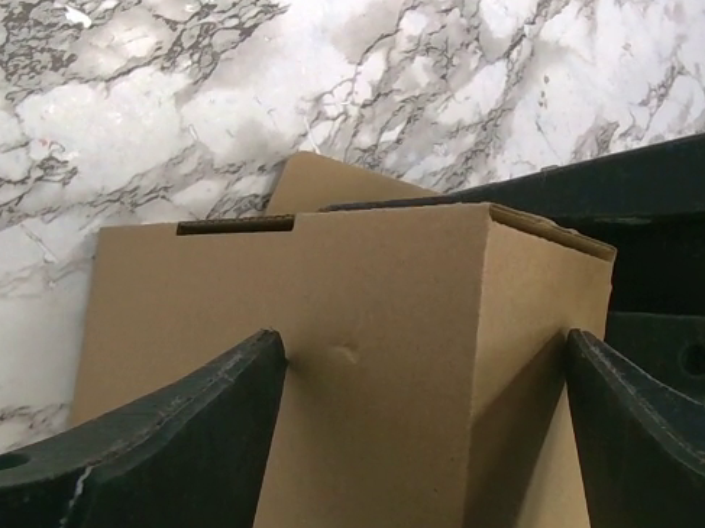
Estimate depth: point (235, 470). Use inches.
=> Somewhere near 4.6 inches.
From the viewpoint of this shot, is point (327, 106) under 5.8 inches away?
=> No.
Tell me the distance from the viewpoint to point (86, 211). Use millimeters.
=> 255 millimeters.
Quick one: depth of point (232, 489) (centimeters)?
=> Somewhere near 11.6 centimeters.
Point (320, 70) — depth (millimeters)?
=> 315 millimeters, roughly.
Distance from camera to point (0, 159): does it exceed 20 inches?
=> No.
